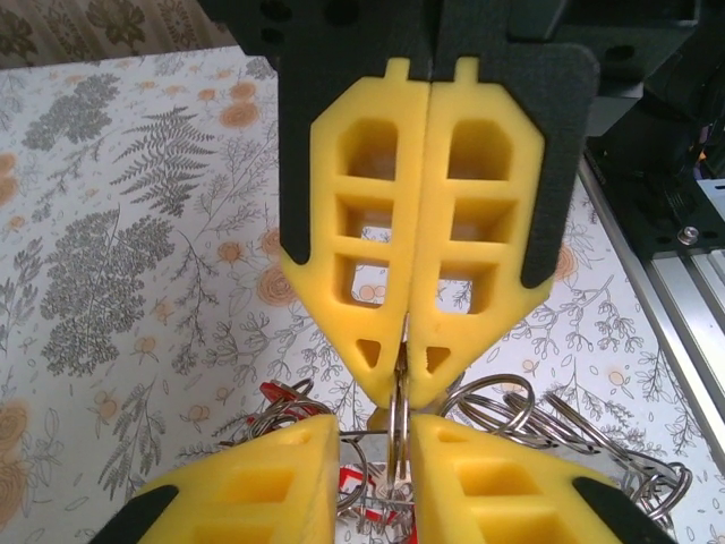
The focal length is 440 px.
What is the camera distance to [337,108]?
0.253ft

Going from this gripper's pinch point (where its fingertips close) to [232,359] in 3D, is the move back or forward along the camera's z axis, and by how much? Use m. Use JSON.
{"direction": "forward", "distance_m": 0.211}

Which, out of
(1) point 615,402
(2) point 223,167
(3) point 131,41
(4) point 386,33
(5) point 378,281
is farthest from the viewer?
(3) point 131,41

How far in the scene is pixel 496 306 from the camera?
0.08 meters

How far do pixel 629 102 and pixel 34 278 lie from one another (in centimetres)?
41.7

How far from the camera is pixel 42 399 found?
29.6 cm

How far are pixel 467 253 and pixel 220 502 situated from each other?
0.187 ft

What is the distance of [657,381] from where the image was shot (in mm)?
277

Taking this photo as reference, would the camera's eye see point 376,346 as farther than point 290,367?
No

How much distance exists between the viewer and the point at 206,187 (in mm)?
398

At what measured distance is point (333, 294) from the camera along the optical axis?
0.287 feet

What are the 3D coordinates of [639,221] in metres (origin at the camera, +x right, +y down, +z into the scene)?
(0.211, -0.039, 0.338)

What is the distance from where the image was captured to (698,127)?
1.028 feet

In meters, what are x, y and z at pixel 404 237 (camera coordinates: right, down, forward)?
(0.007, -0.006, 0.081)

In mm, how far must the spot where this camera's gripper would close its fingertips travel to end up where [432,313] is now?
30

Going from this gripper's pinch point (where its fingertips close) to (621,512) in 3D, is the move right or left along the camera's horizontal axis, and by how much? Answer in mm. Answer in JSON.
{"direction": "right", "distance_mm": 31}

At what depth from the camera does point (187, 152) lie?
1.399 feet

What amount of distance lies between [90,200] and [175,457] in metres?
0.26

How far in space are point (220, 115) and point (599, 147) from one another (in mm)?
364

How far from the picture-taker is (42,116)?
1.553ft

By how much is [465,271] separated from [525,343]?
231mm

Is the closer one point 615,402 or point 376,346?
point 376,346

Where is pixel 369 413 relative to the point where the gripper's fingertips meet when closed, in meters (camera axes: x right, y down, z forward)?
(0.000, 0.054, 0.185)

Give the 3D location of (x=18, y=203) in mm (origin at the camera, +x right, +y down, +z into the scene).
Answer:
(-321, -64, 403)

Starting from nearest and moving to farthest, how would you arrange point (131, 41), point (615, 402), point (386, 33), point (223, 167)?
point (386, 33) → point (615, 402) → point (223, 167) → point (131, 41)

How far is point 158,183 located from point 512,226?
0.40 m

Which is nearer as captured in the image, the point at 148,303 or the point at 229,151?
the point at 148,303
